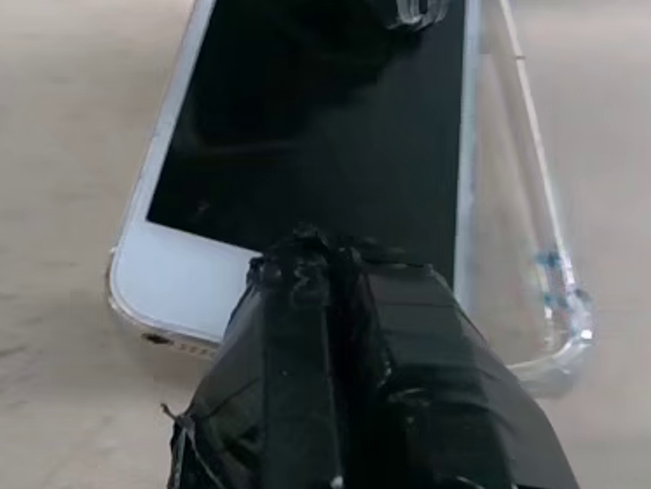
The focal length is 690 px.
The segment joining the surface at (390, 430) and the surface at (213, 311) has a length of 47 mm.
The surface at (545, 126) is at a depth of 131 mm.
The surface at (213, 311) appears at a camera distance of 104 mm.
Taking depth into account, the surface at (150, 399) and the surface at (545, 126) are 85 mm apart.
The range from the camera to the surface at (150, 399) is 100 mm.
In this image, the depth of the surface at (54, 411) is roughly 95 mm.
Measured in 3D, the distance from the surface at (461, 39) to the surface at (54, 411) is 97 mm.
